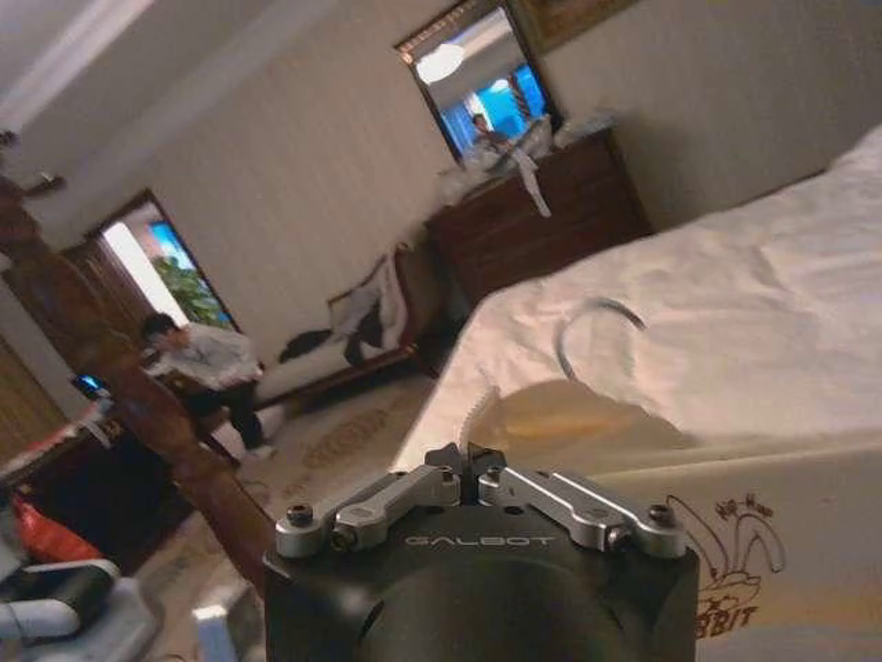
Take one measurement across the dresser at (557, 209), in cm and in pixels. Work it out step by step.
True size ≈ 114.3 cm
Edge pixels: (444, 256), (629, 180)
Size in pixels = sqrt((629 - 444)^2 + (256 - 180)^2) = 200 px
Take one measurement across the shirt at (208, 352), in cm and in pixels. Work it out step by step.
True size ≈ 40.6 cm
Edge pixels: (202, 382), (215, 327)
Size in pixels = sqrt((215 - 202)^2 + (382 - 327)^2) = 57 px
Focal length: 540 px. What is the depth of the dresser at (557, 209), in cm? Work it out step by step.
Distance from the camera = focal length * true size / size in pixels = 540 * 114.3 / 200 = 308.6 cm
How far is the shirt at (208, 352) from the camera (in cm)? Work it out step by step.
Distance from the camera = focal length * true size / size in pixels = 540 * 40.6 / 57 = 384.6 cm
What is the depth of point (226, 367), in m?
3.815
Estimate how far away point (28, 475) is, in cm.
270.9
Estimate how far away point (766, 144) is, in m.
3.088
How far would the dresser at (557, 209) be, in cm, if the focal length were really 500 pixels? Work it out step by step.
Distance from the camera = focal length * true size / size in pixels = 500 * 114.3 / 200 = 285.8 cm
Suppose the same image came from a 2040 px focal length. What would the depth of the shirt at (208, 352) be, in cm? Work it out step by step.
Distance from the camera = focal length * true size / size in pixels = 2040 * 40.6 / 57 = 1453.1 cm
